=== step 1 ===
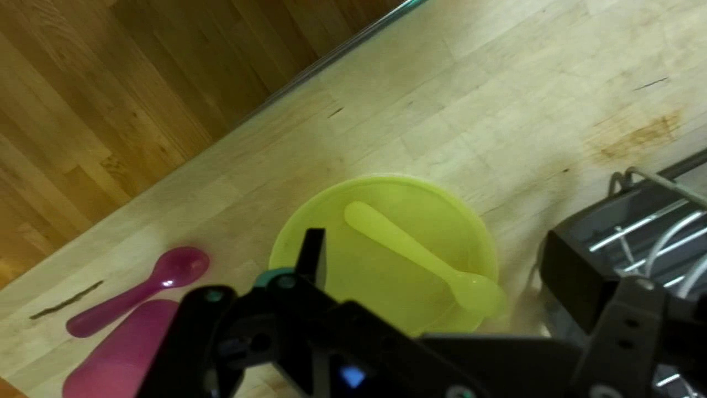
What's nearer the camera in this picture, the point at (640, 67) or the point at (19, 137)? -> the point at (640, 67)
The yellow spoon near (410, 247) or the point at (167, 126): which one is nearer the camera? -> the yellow spoon near (410, 247)
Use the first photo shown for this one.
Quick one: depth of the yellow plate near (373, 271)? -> 34.5 cm
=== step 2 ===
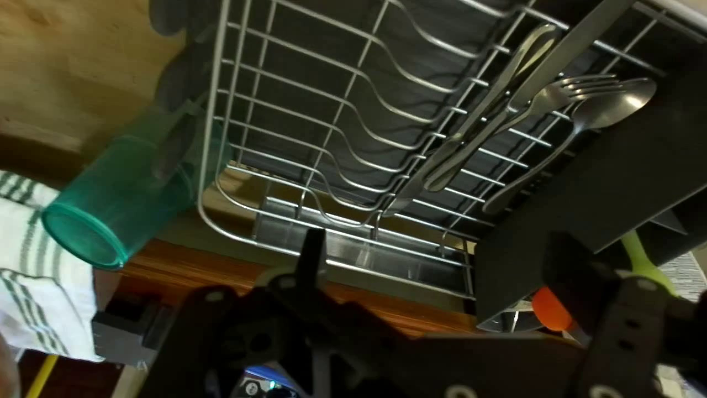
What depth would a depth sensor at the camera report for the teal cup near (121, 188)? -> 30.9 cm
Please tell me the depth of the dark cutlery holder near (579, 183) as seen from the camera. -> 35.0 cm
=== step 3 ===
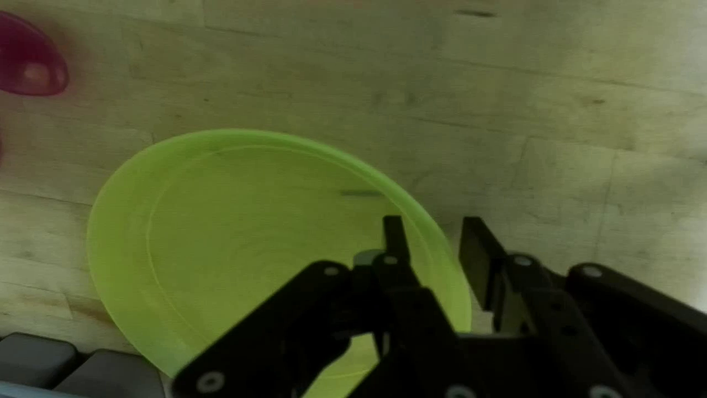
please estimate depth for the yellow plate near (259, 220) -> 19.2 cm
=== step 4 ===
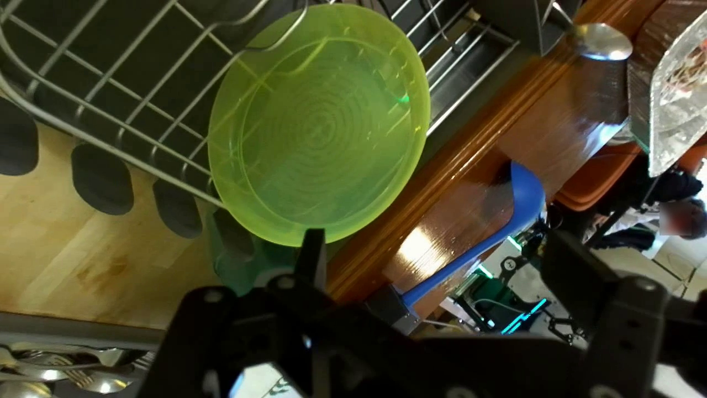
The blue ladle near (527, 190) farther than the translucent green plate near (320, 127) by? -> 13.9 cm
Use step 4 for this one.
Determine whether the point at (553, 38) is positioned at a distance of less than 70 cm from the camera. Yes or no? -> yes
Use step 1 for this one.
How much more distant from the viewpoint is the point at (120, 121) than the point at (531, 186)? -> 84.8 cm
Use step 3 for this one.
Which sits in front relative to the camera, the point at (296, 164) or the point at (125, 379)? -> the point at (296, 164)
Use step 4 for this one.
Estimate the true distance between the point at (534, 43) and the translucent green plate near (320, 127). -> 22.5 cm
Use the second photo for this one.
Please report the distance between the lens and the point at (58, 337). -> 44.6 cm
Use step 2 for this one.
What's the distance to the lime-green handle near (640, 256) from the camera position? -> 32.2 cm
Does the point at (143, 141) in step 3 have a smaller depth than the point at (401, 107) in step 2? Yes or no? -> yes
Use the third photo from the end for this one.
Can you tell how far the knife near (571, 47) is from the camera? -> 28.8 cm
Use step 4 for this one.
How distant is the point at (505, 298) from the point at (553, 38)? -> 131.6 cm
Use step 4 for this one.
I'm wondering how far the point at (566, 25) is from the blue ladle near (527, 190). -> 17.2 cm
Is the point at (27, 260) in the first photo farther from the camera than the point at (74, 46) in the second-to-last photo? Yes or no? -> yes
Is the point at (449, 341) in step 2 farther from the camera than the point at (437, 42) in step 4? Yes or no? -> no
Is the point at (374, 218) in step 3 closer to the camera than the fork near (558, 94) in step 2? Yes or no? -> yes
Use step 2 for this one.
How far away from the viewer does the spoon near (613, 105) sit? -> 31.5 cm
